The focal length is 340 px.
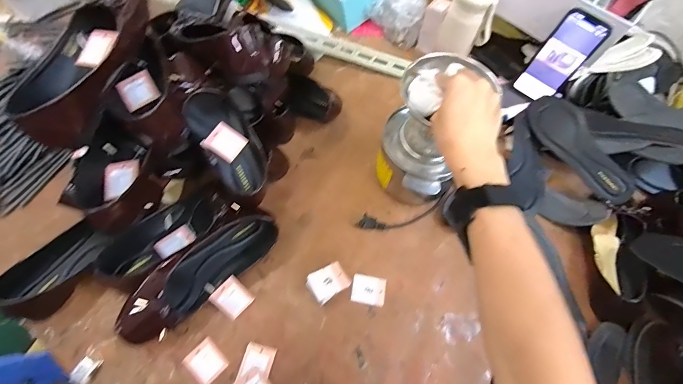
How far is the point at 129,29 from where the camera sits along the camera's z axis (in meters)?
0.419

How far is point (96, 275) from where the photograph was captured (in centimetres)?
50.8

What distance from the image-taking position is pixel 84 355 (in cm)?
47.0

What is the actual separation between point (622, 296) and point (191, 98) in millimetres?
701

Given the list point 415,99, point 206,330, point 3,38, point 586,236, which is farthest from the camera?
point 3,38

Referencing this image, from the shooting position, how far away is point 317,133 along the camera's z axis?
66.1cm

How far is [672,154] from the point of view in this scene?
1.881 ft

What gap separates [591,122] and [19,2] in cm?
113.7

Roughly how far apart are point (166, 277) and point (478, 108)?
0.435 meters

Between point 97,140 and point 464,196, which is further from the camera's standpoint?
point 97,140

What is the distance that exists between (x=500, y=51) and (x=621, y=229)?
0.423m

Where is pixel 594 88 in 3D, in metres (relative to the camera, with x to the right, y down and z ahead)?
(0.505, -0.206, 0.686)

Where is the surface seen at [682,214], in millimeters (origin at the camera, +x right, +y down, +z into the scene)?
(529, 35, 533)

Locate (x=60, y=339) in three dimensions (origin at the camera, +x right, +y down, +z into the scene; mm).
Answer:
(-384, 203, 471)

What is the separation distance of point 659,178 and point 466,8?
473 mm

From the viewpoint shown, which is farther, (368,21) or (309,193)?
(368,21)

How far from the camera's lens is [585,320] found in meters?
0.515

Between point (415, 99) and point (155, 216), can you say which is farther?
point (155, 216)

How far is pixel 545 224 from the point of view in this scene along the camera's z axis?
61.5cm

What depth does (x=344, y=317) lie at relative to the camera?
50.7 centimetres

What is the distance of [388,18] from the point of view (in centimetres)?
75.6

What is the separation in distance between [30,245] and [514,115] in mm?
876

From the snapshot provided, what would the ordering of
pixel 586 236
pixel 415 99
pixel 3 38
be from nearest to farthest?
1. pixel 415 99
2. pixel 586 236
3. pixel 3 38
